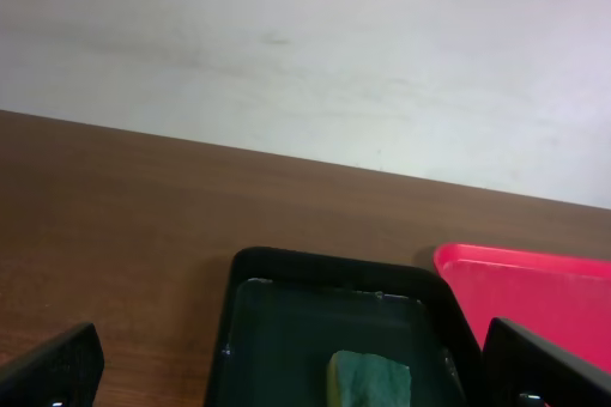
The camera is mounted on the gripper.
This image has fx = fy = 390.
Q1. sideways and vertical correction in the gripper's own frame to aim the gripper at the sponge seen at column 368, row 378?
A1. 4.9 centimeters right and 14.5 centimeters down.

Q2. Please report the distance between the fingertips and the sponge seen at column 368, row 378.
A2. Around 18.8 centimeters.

